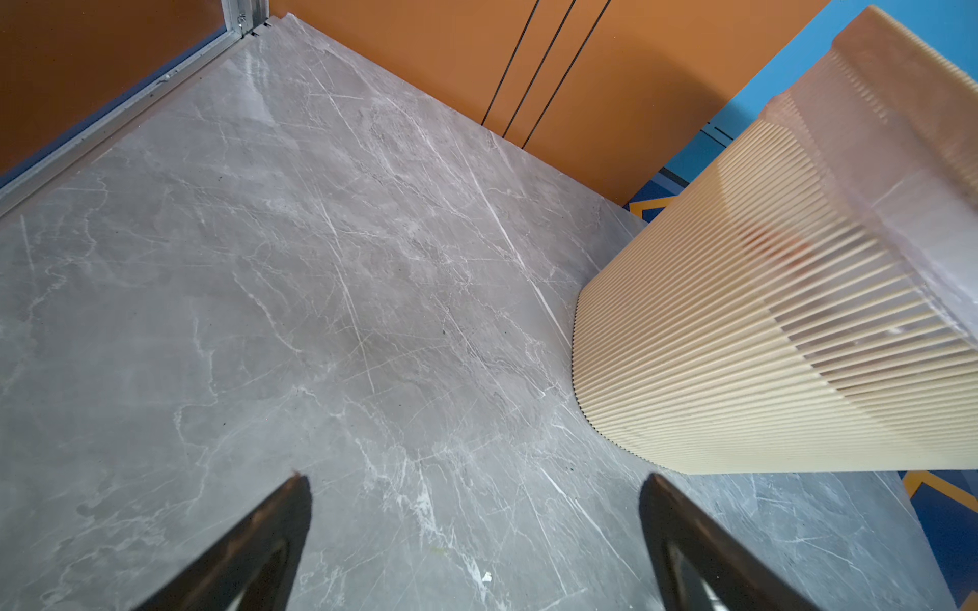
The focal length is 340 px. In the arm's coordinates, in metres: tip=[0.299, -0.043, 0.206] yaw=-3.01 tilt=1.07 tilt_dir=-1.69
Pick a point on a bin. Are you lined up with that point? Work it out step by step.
Bin: pixel (740, 344)
Going straight down, the gripper lands at: (361, 517)
Offset right in the image ~ 0.185 m
Offset up in the image ~ 0.081 m
Image right, in the arm's axes = (cos(yaw), sin(yaw)) = (cos(-3.01), sin(-3.01)) = (-0.991, -0.131)
Image up, in the arm's axes = (-sin(yaw), cos(yaw)) = (0.131, -0.991)
Move = offset right * image right + offset up * image up = 0.185 * (-0.991, -0.131) + 0.081 * (0.131, -0.991) = (-0.173, -0.105) m
New position = tip + move = (0.299, -0.043) + (-0.173, -0.105) = (0.126, -0.148) m
Distance to move = sqrt((-0.173)**2 + (-0.105)**2) = 0.202 m
Lined up (within 0.02 m)? 0.202 >= 0.02, so no
